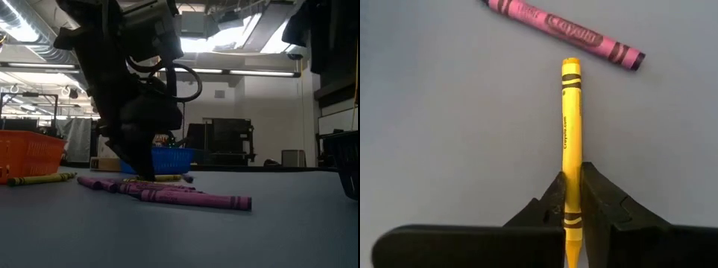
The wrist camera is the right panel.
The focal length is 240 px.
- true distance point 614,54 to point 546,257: 8.8cm
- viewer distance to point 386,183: 11.8cm
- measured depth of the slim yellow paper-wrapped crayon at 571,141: 9.9cm
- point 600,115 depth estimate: 10.3cm
